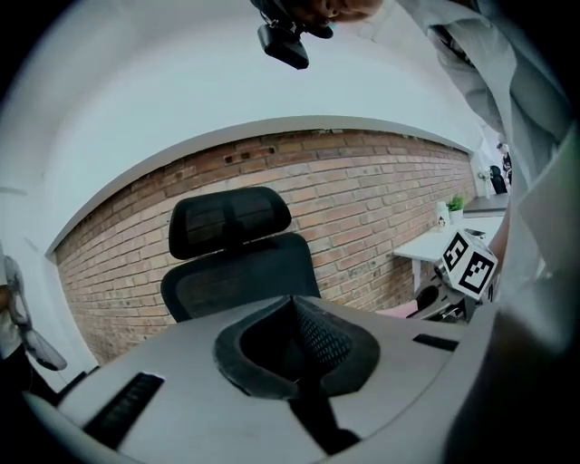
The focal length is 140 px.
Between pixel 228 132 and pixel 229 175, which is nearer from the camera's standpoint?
pixel 228 132

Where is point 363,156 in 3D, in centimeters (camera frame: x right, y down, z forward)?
(41.7, -41.9, 66.3)

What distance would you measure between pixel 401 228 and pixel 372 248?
285mm

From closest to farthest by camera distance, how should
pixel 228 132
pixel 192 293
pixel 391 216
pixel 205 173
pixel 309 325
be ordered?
pixel 309 325 < pixel 192 293 < pixel 228 132 < pixel 205 173 < pixel 391 216

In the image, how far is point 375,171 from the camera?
68.1cm

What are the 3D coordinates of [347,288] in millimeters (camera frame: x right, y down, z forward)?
(298, 303, 648)

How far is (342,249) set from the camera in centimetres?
64.1

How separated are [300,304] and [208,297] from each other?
0.434 metres

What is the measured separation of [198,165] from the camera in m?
0.507

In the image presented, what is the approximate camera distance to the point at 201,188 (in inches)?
20.29

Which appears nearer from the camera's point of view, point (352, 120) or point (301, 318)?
point (301, 318)

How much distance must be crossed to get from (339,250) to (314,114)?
2.035ft

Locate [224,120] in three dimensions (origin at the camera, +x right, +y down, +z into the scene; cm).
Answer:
(-24.3, -40.9, 39.5)

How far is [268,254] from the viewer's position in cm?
50.6

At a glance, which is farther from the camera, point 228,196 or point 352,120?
point 352,120

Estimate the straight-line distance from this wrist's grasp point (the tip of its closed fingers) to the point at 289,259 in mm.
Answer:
428

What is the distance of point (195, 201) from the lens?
341mm

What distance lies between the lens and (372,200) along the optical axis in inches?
26.59

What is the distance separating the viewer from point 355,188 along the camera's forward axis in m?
0.652

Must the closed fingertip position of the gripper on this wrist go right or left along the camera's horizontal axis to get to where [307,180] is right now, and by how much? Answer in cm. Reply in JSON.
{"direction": "right", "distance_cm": 7.2}

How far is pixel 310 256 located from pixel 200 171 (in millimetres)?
604

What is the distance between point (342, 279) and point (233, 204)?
1.959 ft

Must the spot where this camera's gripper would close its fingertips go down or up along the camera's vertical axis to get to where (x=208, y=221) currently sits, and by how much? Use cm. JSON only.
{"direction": "up", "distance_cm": 7.8}

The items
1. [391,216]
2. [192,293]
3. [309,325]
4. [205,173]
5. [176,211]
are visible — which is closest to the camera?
[309,325]

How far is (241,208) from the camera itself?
15.78 inches

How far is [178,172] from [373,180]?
99.7 cm

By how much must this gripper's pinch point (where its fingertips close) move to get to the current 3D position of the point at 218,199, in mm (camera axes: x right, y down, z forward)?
(-223, -146, 272)
